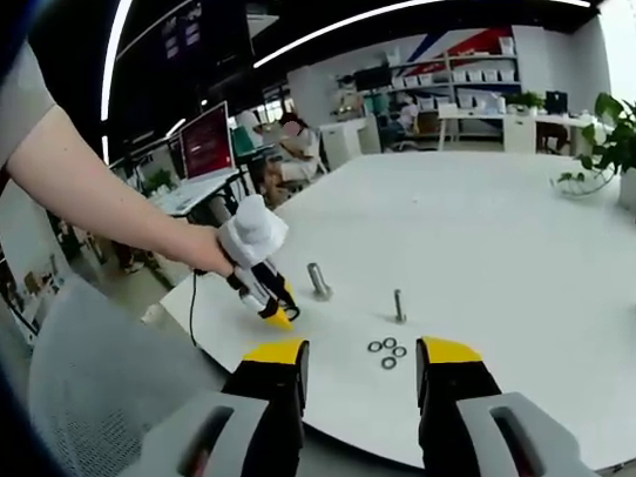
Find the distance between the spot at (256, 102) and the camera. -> 5.38 m.
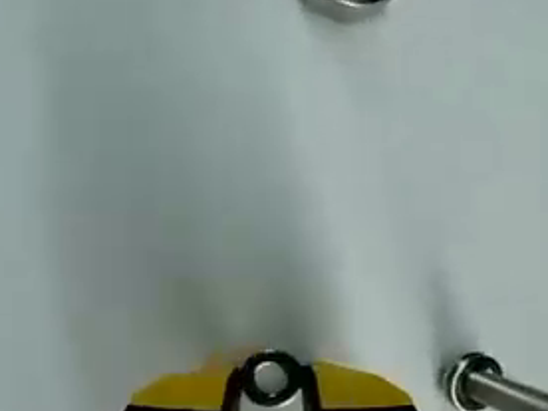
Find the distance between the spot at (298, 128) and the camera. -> 0.14 m.
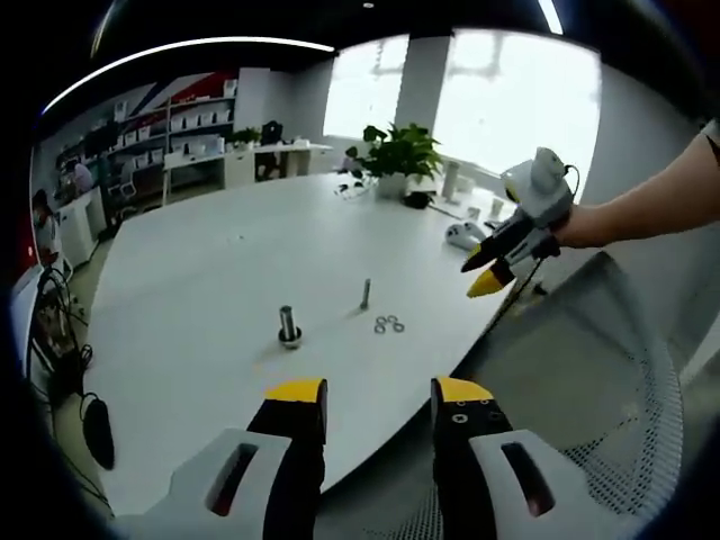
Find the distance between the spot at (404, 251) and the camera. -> 0.63 m.
